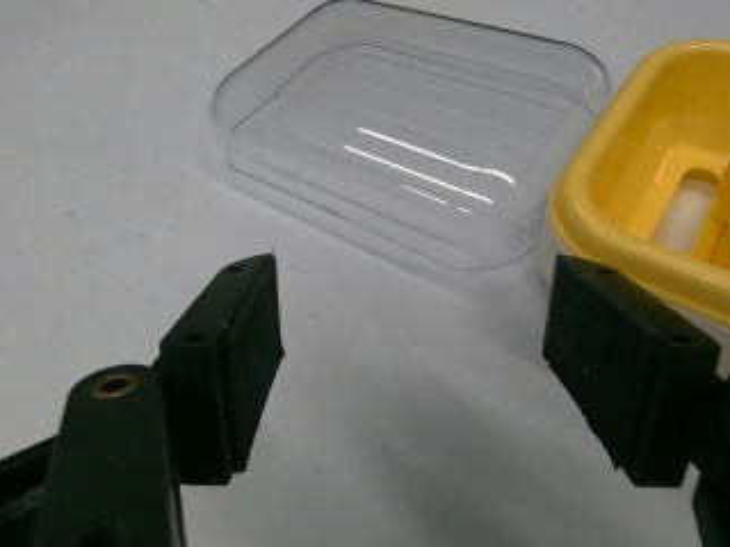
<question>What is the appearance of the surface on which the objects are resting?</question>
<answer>The objects are resting on a plain, smooth surface that is white or light grey.</answer>
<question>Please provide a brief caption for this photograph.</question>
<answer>Open gripper near clear and yellow containers</answer>
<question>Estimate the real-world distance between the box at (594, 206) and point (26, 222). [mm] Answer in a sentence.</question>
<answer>I get 199 millimeters.</answer>
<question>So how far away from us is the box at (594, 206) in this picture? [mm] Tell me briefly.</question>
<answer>Approximately 114 millimeters.</answer>
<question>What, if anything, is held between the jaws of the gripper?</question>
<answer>Nothing is held between the jaws of the gripper.</answer>
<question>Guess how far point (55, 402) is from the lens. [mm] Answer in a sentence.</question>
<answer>Point (55, 402) sits about 143 millimeters away.</answer>
